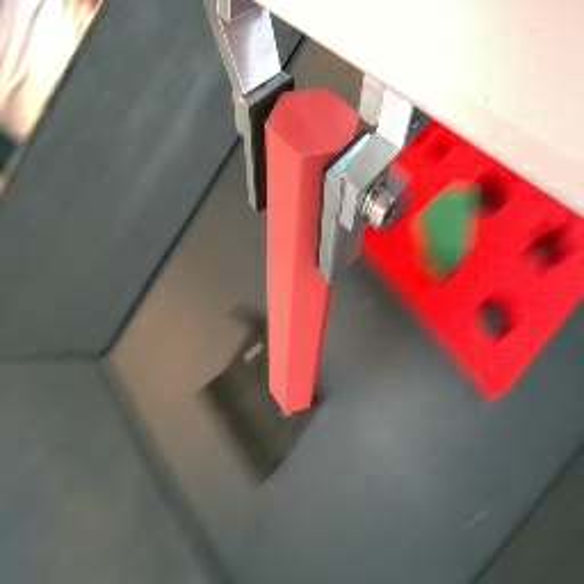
Depth comparison of the spot at 336,133 and the spot at 261,564: the farther is the spot at 261,564.
Depth-wise, the spot at 33,388 exceeds the spot at 534,505 by 16.4 cm.
The depth of the spot at 65,372 is 54.3 cm.
The range from the camera to the spot at 124,44 is 46.6 cm.
The distance between the lens and the spot at 398,411 is 41.2 cm.
From the spot at 261,564 to the spot at 336,133 it is 44.3 cm.
As the crow flies, the spot at 534,505 to the spot at 65,372 is 62.4 cm.
